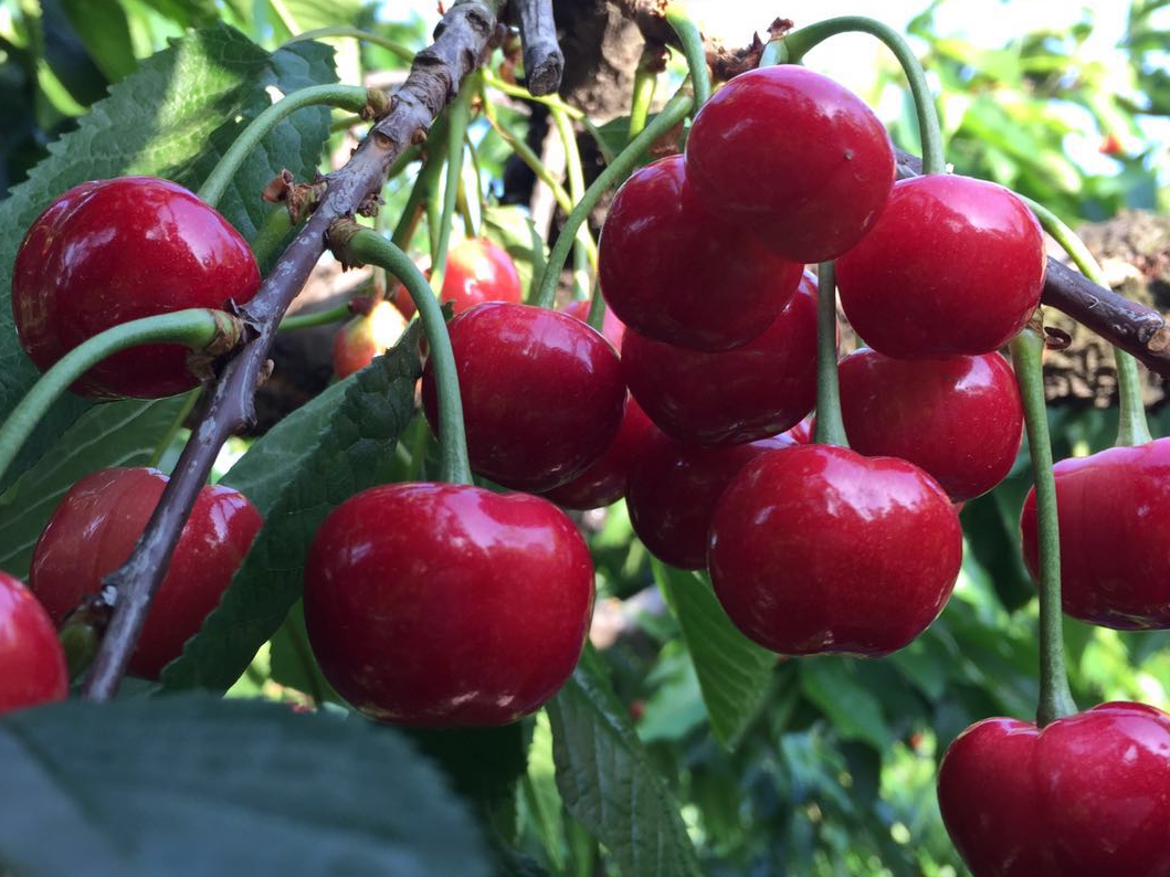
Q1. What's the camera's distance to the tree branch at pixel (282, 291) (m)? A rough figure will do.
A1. Roughly 0.16 metres from the viewpoint.

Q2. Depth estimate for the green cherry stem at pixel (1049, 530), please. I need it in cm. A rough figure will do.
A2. Roughly 19 centimetres from the viewpoint.

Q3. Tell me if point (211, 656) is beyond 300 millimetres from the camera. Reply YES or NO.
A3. NO.

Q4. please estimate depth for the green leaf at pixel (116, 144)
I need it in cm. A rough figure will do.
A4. The depth is 22 centimetres.

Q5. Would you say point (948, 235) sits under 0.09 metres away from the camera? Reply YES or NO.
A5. NO.

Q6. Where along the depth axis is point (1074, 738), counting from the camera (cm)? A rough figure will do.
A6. 18 centimetres, roughly.

